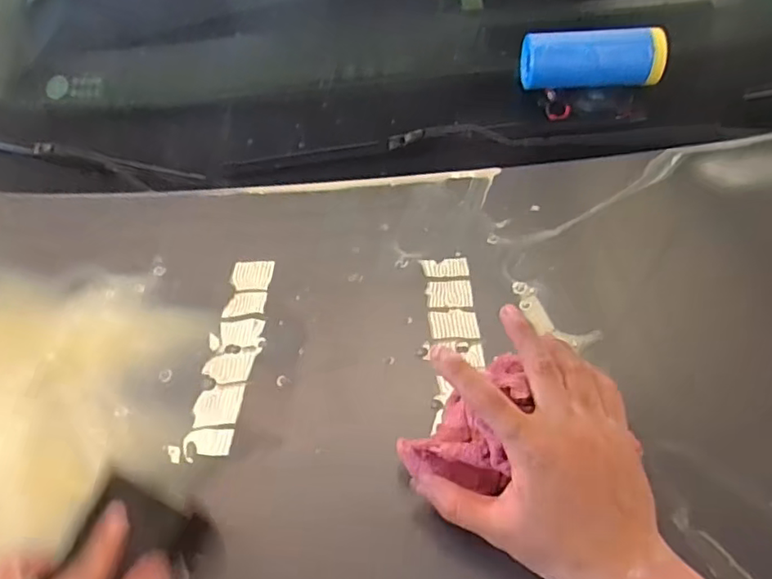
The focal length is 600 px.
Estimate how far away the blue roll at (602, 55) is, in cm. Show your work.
Endpoints: (519, 61), (668, 56)
Physical span ≈ 18.4 cm
Span in the image = √((668 - 519)² + (61 - 56)²) = 149 px
Depth = focal length × physical span / span in the image = 600 × 18.4 / 149 = 74.1 cm
